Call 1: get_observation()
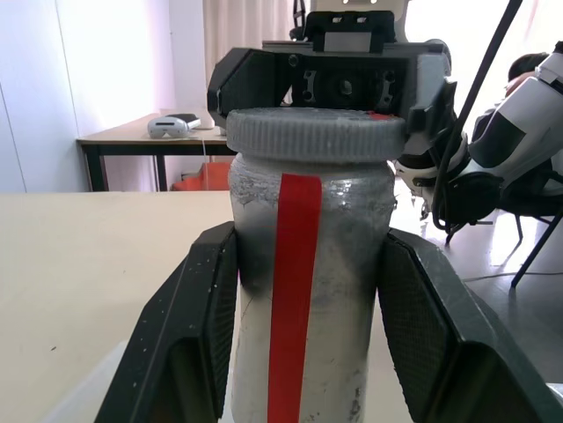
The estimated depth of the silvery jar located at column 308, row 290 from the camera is 8.3 cm.
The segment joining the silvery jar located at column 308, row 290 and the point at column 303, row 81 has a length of 10.0 cm.
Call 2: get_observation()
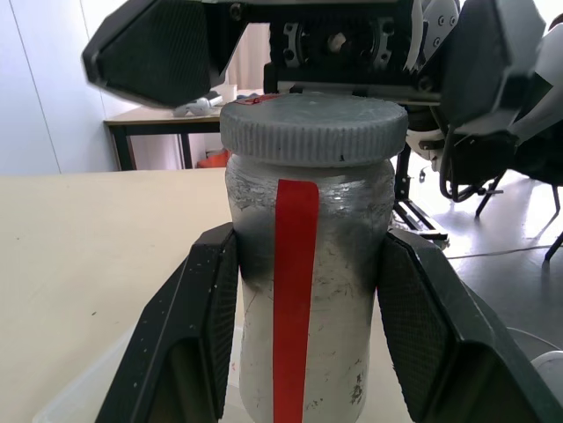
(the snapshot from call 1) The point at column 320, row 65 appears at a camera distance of 14.5 cm.
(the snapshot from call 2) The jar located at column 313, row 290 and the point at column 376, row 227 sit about 2.1 cm from each other.
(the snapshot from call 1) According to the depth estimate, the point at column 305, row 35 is 15.4 cm from the camera.
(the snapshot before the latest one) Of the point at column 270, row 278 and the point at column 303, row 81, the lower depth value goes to the point at column 270, row 278.
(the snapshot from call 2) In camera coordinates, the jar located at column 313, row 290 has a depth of 8.3 cm.
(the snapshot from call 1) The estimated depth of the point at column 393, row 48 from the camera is 14.2 cm.
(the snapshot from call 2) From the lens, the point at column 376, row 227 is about 8.4 cm away.
